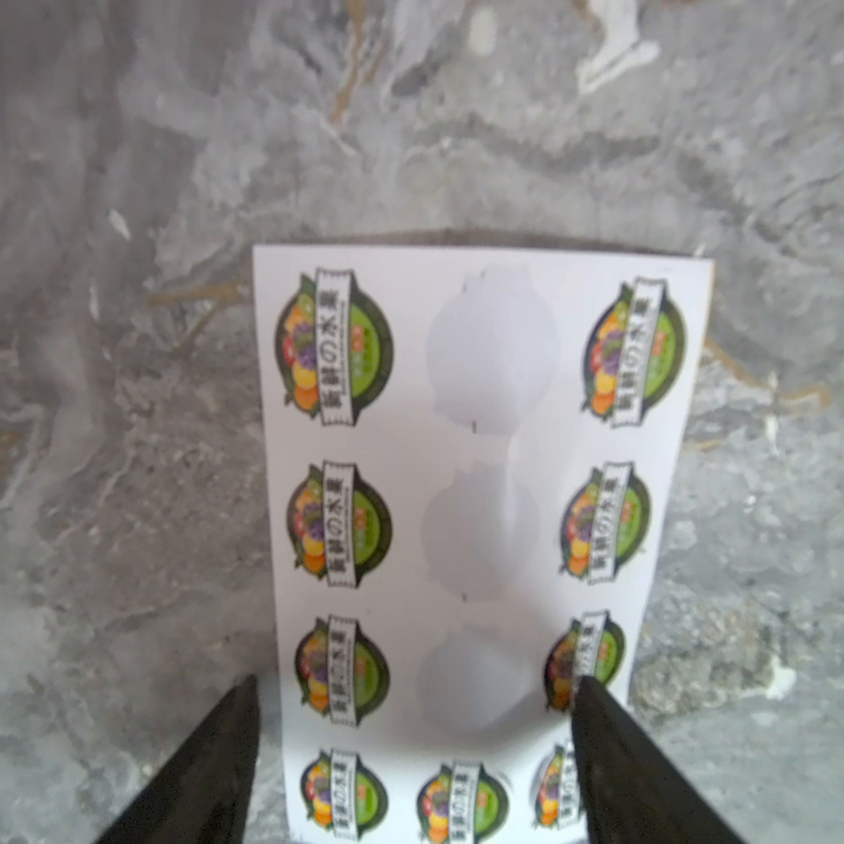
In the plane perpendicular to the gripper's axis, the tool must move to align with the sticker sheet at pixel column 480, row 476 by 0.5 in to the right and 1.7 in up.
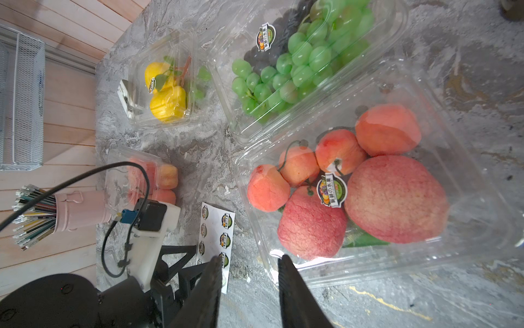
In the plane perpendicular to the gripper's axis, the tool must move to align with the apple box at pixel column 369, row 185 by 3.3 in to the right and 0.6 in up.
